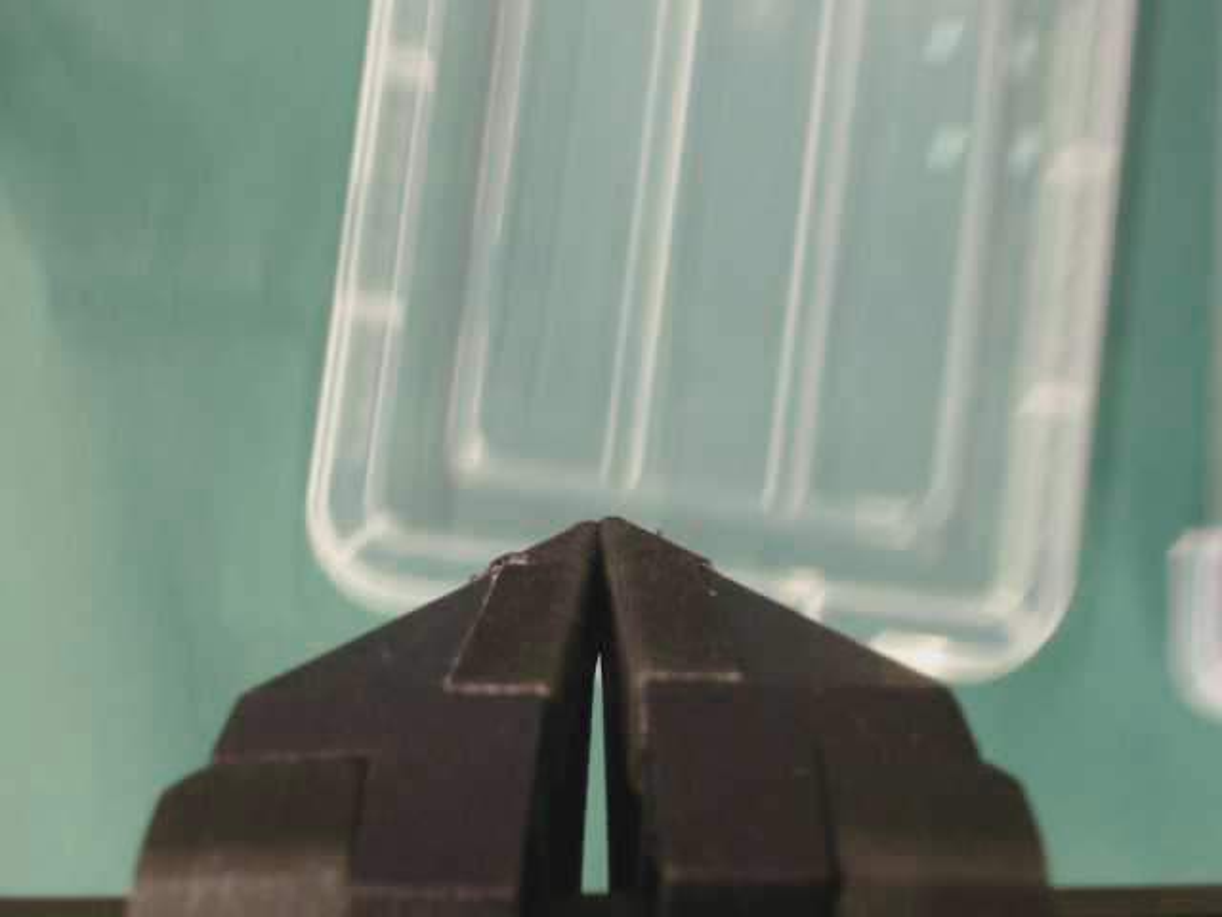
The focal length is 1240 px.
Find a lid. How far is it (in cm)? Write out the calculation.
Location: (739, 277)
Opposite edges: (340, 262), (1097, 347)
Size in the image = √((1097 − 340)² + (347 − 262)²) = 762 px
Physical size ≈ 19.8 cm
Depth = focal length × physical size ÷ size in the image = 1240 × 19.8 ÷ 762 = 32.2 cm
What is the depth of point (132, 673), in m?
0.310
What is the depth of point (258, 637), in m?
0.313
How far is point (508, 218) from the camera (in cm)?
32.1
